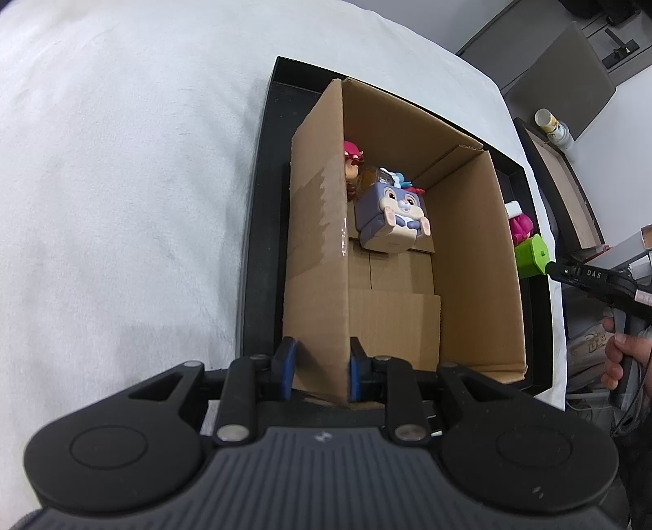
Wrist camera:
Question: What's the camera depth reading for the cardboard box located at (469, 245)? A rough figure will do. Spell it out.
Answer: twenty-four centimetres

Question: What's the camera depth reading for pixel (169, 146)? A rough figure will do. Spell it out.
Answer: twenty-two centimetres

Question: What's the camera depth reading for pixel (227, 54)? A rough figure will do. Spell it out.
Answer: twenty-seven centimetres

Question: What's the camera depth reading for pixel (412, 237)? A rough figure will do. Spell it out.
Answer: twenty-two centimetres

